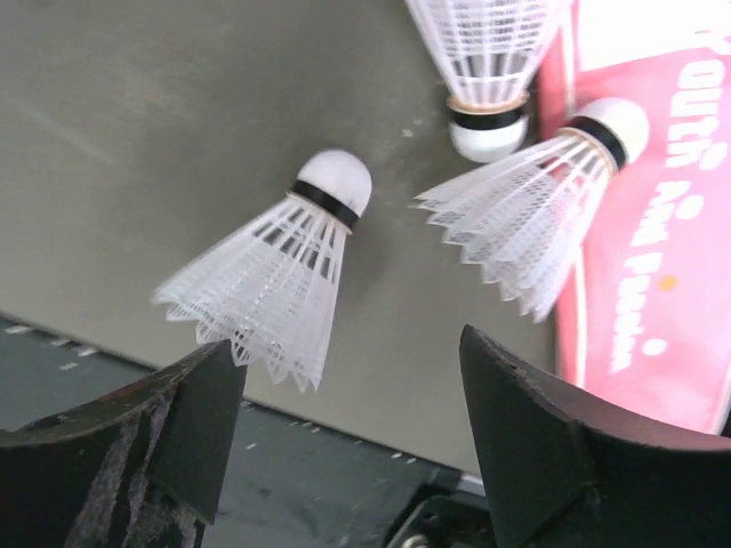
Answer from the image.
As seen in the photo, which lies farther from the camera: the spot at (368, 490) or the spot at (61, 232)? It's the spot at (368, 490).
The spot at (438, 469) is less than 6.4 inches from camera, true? No.
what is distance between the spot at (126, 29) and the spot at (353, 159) approx 3.2 inches
